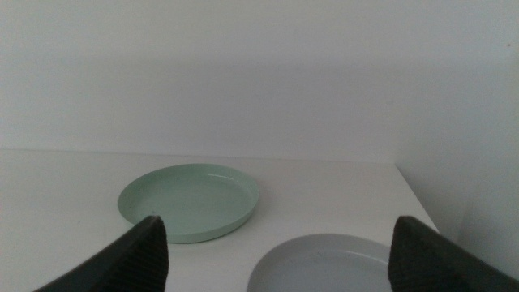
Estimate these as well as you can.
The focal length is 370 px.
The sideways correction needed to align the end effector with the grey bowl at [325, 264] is 7 cm to the right.
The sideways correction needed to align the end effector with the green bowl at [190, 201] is 11 cm to the left.
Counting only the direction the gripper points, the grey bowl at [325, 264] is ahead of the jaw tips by 24 cm.
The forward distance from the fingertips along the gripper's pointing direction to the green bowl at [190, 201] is 37 cm.
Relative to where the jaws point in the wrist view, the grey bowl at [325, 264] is 19 cm down.
